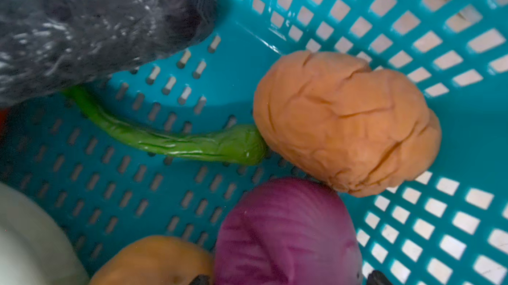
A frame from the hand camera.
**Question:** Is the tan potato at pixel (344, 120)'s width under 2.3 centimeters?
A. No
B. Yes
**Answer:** A

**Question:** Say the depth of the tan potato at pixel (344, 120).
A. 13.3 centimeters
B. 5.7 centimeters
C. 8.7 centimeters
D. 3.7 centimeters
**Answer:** C

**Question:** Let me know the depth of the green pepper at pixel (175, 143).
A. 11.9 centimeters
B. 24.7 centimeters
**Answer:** A

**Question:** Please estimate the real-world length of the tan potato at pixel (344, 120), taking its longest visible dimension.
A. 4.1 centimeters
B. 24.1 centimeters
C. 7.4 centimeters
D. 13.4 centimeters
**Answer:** C

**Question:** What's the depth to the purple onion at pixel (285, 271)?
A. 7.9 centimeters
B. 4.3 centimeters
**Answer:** A

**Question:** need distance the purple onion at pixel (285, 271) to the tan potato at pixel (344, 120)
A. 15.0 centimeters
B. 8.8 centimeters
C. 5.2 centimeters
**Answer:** C

